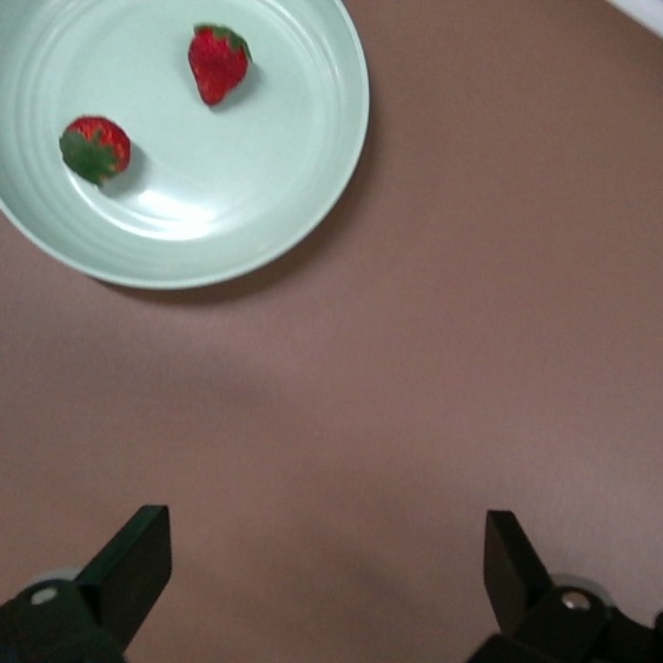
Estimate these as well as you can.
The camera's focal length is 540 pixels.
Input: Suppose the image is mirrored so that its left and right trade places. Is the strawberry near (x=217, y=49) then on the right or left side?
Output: right
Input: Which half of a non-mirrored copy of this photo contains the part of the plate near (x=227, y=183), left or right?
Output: left
